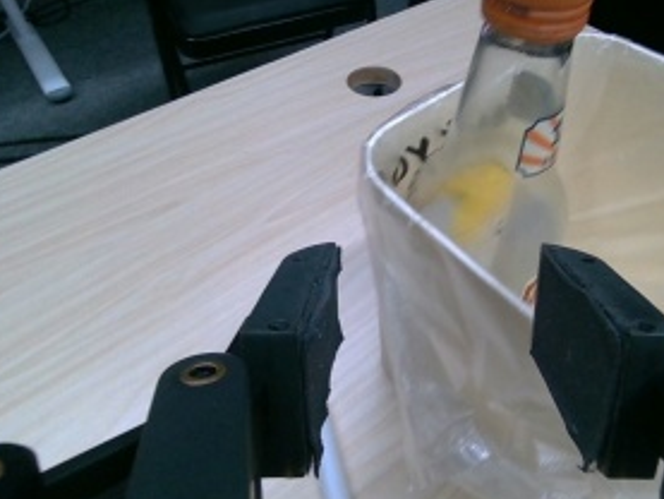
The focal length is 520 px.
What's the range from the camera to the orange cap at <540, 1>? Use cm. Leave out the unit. 13.0
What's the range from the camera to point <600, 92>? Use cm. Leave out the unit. 24.9
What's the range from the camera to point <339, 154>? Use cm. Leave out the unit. 41.1
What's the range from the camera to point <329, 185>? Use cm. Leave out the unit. 38.9
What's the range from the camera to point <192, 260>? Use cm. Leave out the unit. 35.0
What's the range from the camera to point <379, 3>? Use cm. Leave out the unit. 197.9
